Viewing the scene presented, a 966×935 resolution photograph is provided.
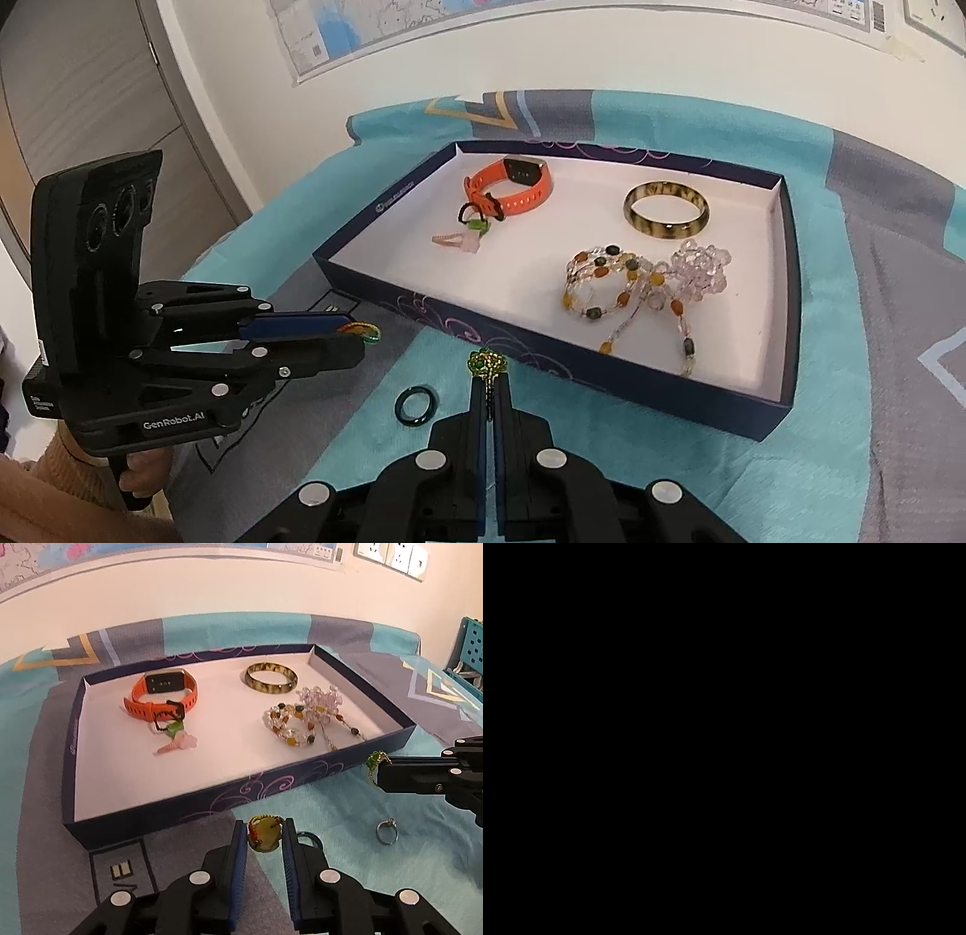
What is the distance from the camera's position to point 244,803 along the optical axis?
6.85 inches

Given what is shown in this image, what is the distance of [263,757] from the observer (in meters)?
0.208

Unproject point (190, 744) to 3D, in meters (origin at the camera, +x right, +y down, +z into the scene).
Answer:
(-0.042, 0.004, 0.210)

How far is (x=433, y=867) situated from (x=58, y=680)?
1.607 feet

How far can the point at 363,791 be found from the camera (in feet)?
0.624

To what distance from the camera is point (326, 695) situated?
266 millimetres

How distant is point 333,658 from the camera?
31.0cm

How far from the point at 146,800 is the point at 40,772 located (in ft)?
0.369

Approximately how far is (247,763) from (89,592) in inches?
12.90

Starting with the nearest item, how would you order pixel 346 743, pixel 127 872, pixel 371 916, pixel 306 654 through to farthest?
pixel 371 916
pixel 127 872
pixel 346 743
pixel 306 654

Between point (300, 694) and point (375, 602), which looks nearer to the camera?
point (300, 694)

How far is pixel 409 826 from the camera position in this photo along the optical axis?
164 mm

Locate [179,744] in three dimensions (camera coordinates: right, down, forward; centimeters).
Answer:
(-5.0, 0.4, 20.7)

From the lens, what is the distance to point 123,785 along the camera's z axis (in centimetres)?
17.6

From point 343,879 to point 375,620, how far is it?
1.936ft

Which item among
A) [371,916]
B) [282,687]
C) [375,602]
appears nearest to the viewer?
[371,916]

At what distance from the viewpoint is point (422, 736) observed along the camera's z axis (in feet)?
0.830

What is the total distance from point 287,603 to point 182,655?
24.1cm

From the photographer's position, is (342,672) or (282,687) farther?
(342,672)

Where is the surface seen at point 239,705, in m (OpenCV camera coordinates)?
(-0.002, -0.034, 0.261)

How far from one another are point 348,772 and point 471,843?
0.138 meters

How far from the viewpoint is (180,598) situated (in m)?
0.341

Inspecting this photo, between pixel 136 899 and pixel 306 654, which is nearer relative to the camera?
pixel 136 899
